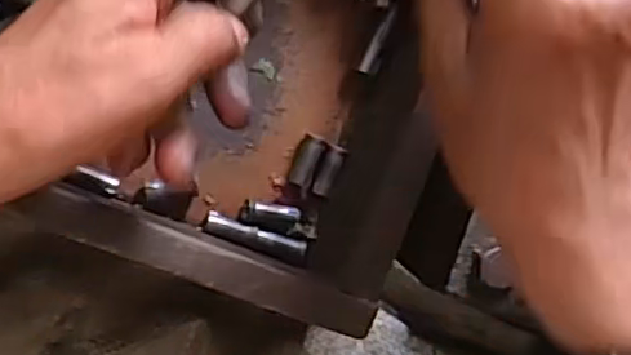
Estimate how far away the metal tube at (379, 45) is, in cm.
36.0
